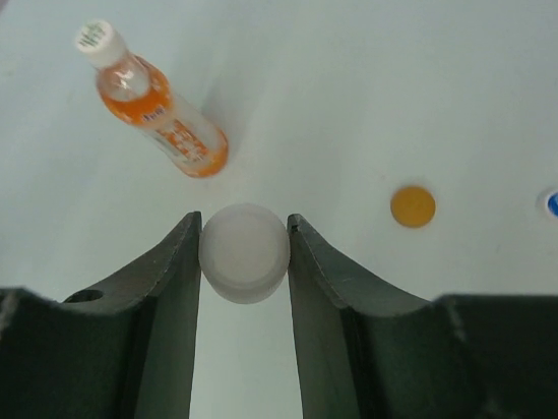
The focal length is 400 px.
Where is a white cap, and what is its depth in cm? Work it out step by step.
Pixel: (98, 40)
Opposite edges: (85, 25), (115, 61)
Apparent span = √((115 − 85)² + (61 − 25)²) = 47 px
Real span ≈ 3.3 cm
Depth = focal length × real span / apparent span = 400 × 3.3 / 47 = 28.1 cm
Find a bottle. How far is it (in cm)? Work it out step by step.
Pixel: (136, 93)
Opposite edges: (128, 122), (168, 81)
Apparent span = √((168 − 128)² + (122 − 81)²) = 57 px
Real span ≈ 4.6 cm
Depth = focal length × real span / apparent span = 400 × 4.6 / 57 = 32.3 cm
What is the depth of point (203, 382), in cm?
39.5
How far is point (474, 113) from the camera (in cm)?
40.2
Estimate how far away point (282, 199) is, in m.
0.431
